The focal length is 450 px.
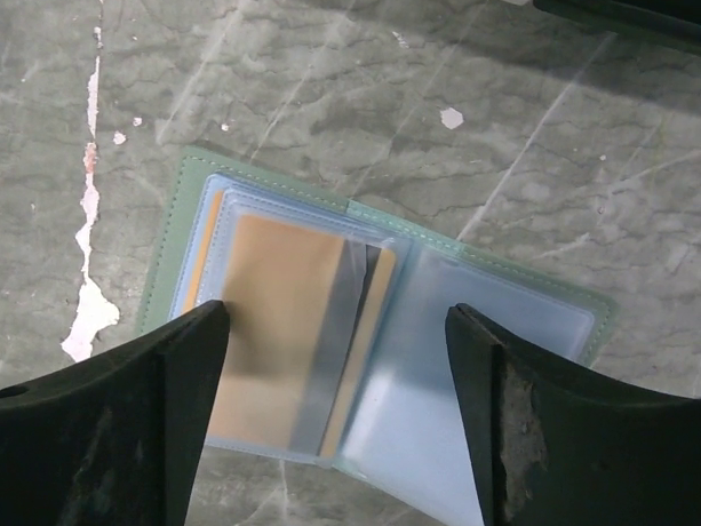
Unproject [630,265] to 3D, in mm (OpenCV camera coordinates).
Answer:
(105, 1, 166)

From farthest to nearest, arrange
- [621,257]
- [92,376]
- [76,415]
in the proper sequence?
1. [621,257]
2. [92,376]
3. [76,415]

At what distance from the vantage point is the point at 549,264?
16.5 centimetres

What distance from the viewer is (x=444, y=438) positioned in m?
0.182

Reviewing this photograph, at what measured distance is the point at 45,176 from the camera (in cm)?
15.3

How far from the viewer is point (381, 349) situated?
0.566 feet

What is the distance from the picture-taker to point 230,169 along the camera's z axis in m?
0.154

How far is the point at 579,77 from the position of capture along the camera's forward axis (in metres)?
0.147

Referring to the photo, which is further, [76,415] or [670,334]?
[670,334]

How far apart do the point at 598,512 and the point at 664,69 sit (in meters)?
0.149

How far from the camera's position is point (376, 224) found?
6.26 inches

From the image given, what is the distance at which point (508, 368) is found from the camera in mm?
91

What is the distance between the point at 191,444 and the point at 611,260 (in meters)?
0.154

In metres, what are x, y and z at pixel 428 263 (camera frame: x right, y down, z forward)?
(0.028, 0.000, 0.164)

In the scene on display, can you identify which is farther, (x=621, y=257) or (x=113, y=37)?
(x=621, y=257)

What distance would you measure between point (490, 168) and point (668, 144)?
0.207ft

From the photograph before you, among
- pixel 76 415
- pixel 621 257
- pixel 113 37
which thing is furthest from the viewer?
pixel 621 257

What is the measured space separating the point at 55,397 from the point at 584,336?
0.563ft

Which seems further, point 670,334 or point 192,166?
point 670,334

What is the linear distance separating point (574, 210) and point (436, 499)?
5.15 inches

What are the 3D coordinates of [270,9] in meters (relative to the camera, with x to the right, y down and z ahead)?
(-0.025, -0.080, 0.140)

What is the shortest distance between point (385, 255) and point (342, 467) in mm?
89

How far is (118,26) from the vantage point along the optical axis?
141 mm
